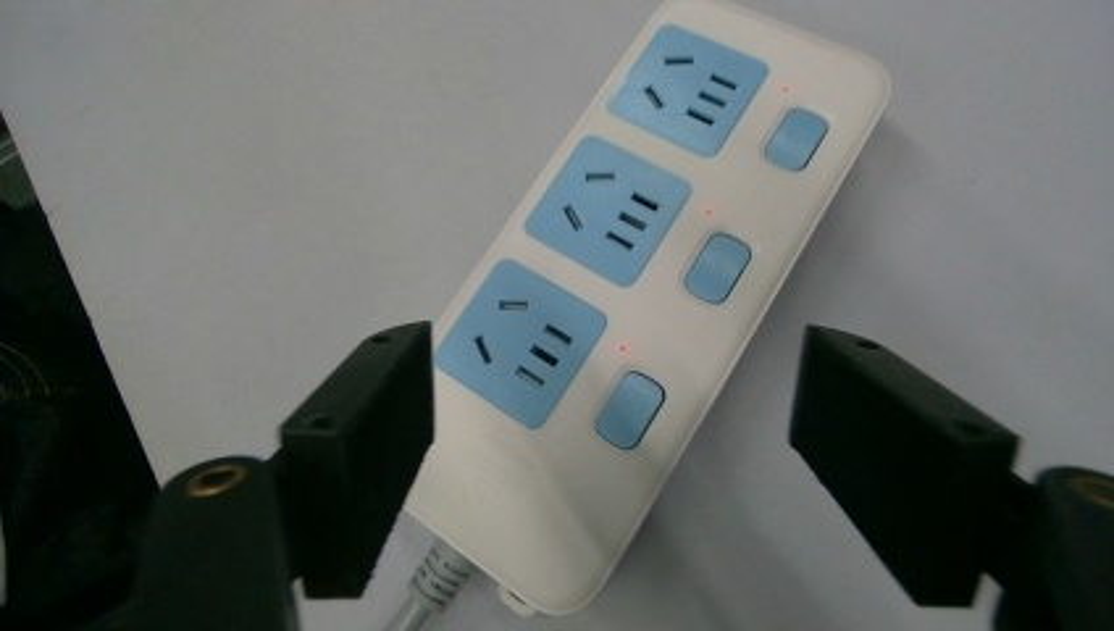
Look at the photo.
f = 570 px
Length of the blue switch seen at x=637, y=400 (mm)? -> about 18 mm
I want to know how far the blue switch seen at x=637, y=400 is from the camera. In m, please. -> about 0.137 m
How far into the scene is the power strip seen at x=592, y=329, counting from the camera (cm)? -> about 14.3 cm
